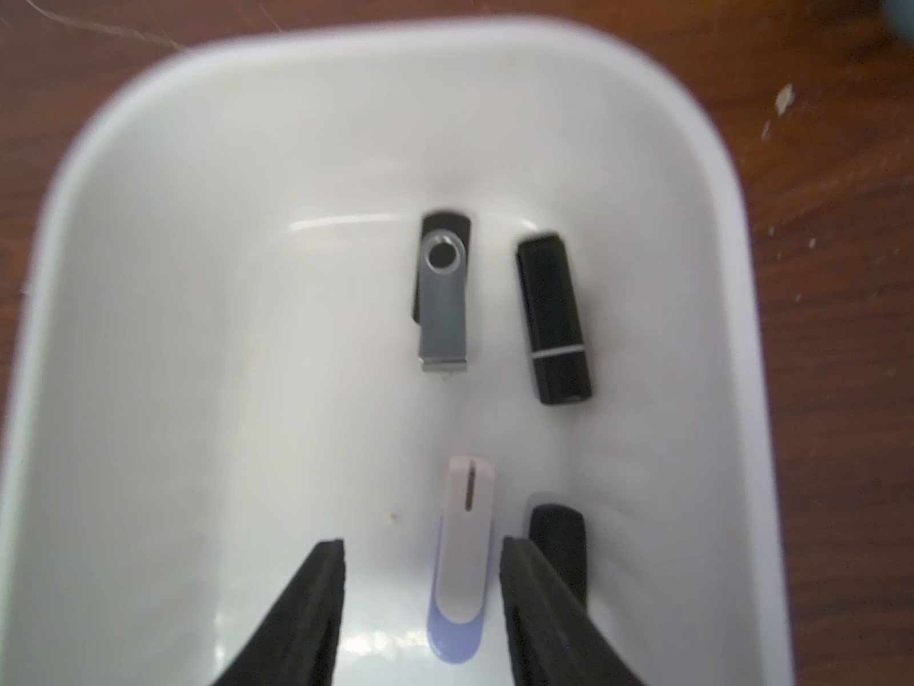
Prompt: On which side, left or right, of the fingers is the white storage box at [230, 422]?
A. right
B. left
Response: B

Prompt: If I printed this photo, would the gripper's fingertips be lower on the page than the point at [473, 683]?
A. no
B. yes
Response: A

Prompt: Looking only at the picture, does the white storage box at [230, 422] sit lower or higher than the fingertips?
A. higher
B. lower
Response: A

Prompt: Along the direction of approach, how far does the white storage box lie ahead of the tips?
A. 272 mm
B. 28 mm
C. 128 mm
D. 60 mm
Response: D

